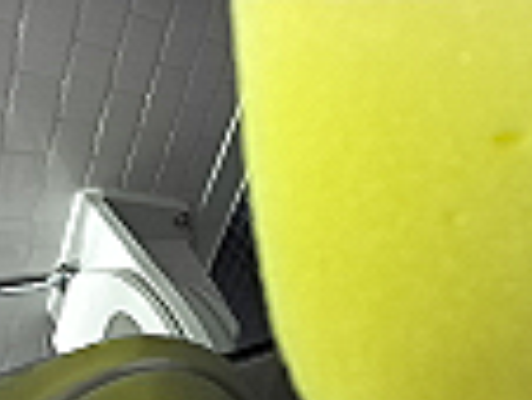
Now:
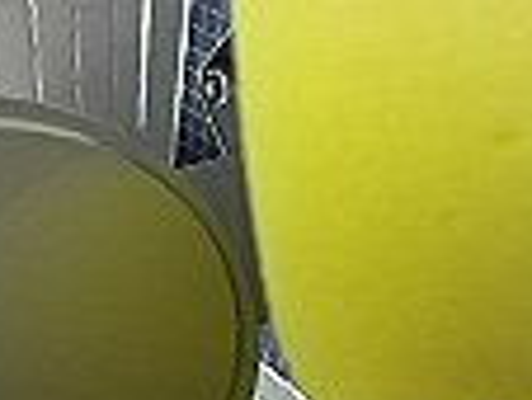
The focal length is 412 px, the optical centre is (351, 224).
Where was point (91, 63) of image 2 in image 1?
[178, 148]
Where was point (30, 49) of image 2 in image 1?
[134, 131]
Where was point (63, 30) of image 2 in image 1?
[165, 120]
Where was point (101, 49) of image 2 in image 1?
[190, 138]
